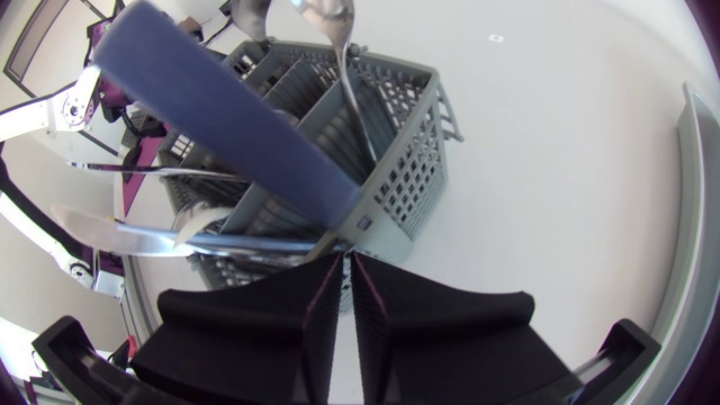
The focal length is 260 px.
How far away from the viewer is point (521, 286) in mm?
145

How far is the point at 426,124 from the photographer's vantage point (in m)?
0.116

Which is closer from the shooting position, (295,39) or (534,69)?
(534,69)

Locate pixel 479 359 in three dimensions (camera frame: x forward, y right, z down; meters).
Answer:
(0.036, 0.024, 0.032)

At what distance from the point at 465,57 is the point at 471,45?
0.027 meters

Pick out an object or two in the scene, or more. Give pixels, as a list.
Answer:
- handle (226,113)

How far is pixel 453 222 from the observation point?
0.186m

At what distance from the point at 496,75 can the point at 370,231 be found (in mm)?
225

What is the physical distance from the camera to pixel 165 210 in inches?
14.94

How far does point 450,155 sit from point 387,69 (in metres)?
0.114

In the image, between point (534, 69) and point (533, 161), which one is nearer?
point (533, 161)

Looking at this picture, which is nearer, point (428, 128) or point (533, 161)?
point (428, 128)

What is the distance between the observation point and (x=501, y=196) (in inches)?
6.96

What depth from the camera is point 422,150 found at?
0.121 metres

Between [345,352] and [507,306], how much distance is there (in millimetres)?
176

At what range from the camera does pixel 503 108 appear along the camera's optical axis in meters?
0.203

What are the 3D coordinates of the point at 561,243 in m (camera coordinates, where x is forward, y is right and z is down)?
(0.141, 0.160, 0.041)

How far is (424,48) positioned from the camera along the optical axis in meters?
0.274
